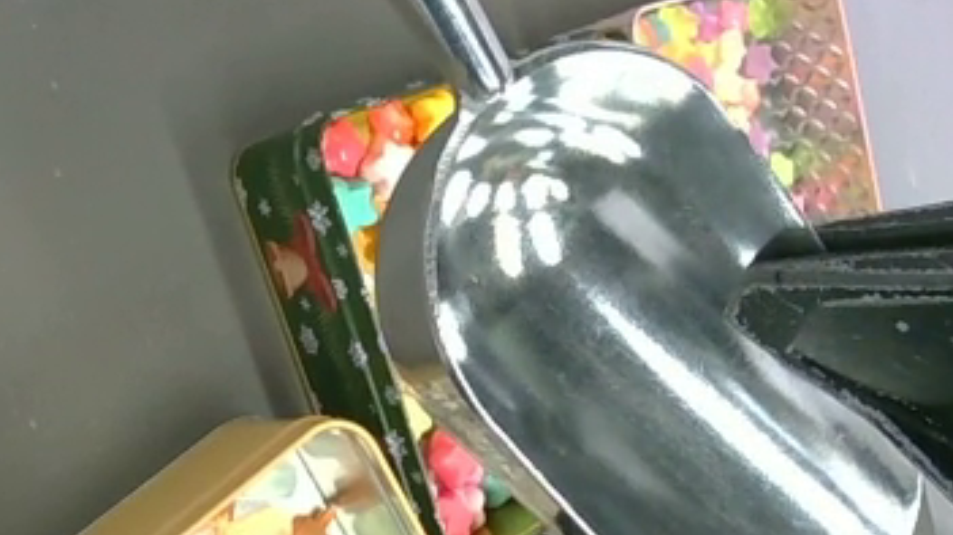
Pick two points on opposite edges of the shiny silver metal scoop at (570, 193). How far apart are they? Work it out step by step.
Actual size ≈ 5.6 cm
Edges: (399, 374), (683, 75)
Apparent size = sqrt((683 - 399)^2 + (374 - 75)^2) = 412 px
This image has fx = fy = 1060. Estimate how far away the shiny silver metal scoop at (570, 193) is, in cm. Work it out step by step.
Depth = focal length * actual size / apparent size = 1060 * 5.6 / 412 = 14.4 cm
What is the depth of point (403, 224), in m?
0.129
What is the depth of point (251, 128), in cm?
38.4
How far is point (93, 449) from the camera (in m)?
0.348
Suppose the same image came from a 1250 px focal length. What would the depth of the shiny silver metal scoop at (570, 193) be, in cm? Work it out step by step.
Depth = focal length * actual size / apparent size = 1250 * 5.6 / 412 = 17.0 cm
